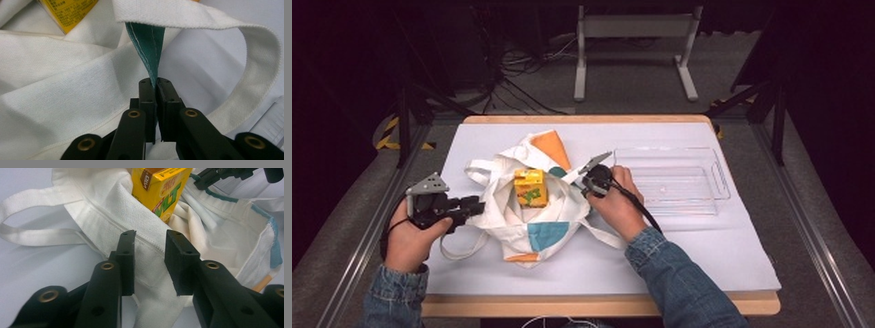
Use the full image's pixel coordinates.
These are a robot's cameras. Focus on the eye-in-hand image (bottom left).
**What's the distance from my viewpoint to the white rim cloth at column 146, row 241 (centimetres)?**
10.1

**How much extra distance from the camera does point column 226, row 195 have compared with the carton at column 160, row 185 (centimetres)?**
18.7

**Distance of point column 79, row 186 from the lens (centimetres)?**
20.3

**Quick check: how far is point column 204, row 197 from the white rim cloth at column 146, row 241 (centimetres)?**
22.2

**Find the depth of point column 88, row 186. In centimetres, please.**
20.2

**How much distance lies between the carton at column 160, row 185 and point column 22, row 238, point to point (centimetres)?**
18.9

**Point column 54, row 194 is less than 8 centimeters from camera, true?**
no

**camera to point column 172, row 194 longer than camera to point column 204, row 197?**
no

